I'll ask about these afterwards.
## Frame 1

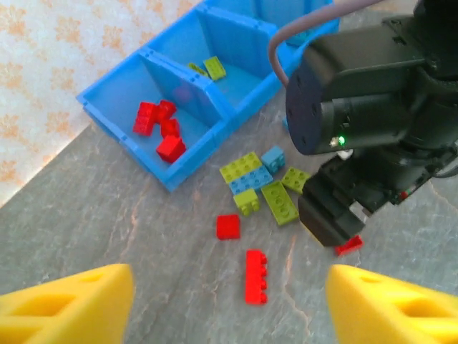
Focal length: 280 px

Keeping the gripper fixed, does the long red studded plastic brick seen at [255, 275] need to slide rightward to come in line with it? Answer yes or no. No
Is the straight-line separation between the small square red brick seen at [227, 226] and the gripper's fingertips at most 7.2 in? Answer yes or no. No
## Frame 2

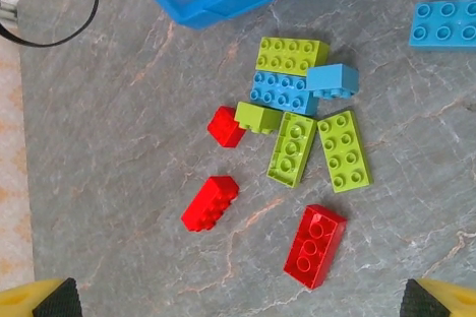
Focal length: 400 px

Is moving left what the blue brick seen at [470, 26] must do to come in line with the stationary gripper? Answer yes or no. Yes
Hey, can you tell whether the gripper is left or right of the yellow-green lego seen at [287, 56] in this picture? Left
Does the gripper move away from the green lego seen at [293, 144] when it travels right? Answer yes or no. No
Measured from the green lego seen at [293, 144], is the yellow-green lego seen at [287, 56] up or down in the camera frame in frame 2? Up
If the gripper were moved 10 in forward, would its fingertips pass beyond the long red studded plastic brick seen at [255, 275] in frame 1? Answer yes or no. Yes
